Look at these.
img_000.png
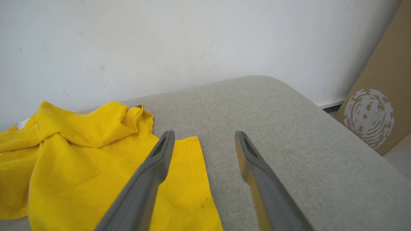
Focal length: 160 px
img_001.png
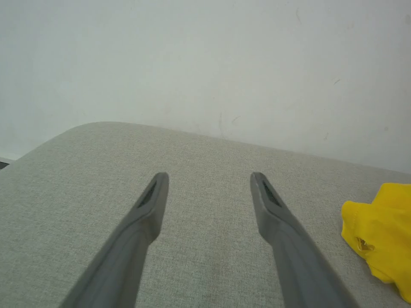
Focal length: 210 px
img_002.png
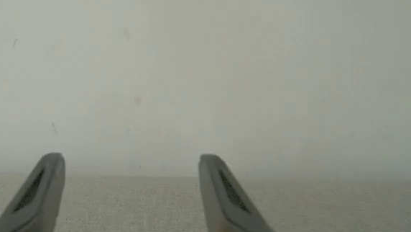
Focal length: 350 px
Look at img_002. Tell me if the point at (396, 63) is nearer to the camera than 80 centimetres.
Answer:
yes
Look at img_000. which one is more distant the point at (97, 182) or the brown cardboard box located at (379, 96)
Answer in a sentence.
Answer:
Checking the point at (97, 182) against the brown cardboard box located at (379, 96), the farther from the camera turns out to be the brown cardboard box located at (379, 96).
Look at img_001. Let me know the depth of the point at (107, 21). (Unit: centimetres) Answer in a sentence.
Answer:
The distance between the camera and the point at (107, 21) comes out to 45.3 centimetres.
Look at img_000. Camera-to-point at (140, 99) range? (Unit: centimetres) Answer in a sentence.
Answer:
Measured from the camera, the point at (140, 99) is 35.0 centimetres away.
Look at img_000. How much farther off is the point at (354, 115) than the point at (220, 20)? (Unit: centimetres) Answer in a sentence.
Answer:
How much farther the point at (354, 115) is than the point at (220, 20) from the camera: 21.2 centimetres.
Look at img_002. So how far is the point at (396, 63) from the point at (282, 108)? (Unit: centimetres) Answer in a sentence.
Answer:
Measured point to point, the point at (396, 63) and the point at (282, 108) are 12.3 centimetres apart.
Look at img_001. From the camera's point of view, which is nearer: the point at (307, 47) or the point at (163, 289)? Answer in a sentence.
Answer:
Of the point at (307, 47) and the point at (163, 289), the shallower in depth is the point at (163, 289).
